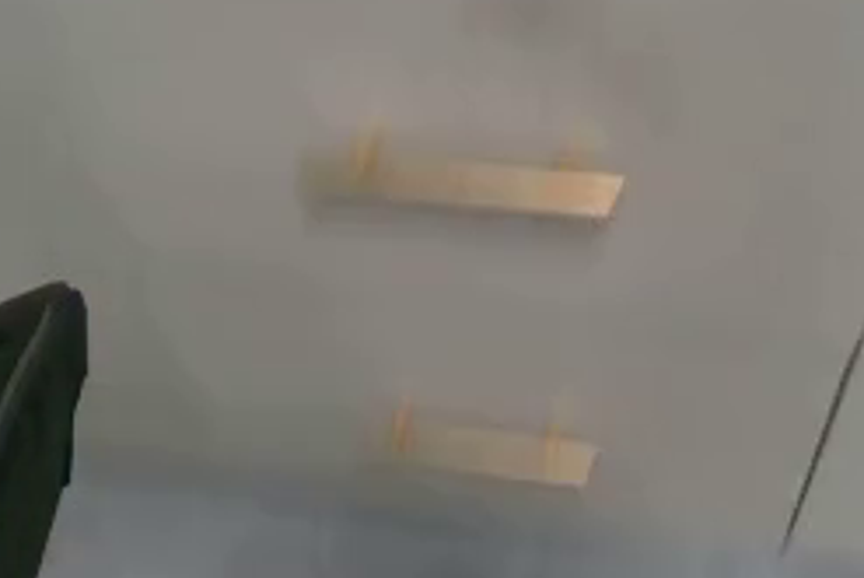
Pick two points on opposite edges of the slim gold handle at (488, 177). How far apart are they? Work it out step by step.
True size ≈ 15.3 cm
Endpoints: (317, 161), (620, 190)
Size in pixels = √((620 − 317)² + (190 − 161)²) = 304 px
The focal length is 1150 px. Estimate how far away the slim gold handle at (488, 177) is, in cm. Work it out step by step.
Depth = focal length × true size ÷ size in pixels = 1150 × 15.3 ÷ 304 = 57.9 cm
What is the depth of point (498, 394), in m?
0.72
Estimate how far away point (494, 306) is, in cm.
64.7
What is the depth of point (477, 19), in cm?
49.3
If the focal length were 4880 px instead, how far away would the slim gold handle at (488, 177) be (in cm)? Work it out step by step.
Depth = focal length × true size ÷ size in pixels = 4880 × 15.3 ÷ 304 = 245.6 cm
